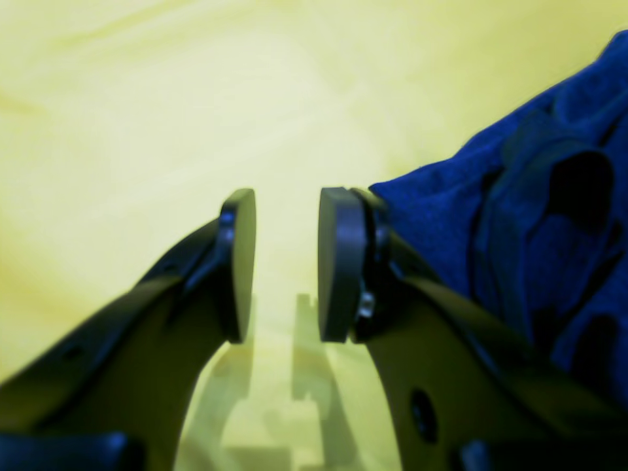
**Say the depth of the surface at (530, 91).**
About 22.7 centimetres.

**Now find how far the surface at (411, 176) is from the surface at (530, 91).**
It comes to 10.2 centimetres.

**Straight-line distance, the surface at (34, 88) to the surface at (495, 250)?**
My estimate is 29.0 centimetres.

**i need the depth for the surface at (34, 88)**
Approximately 22.3 centimetres.

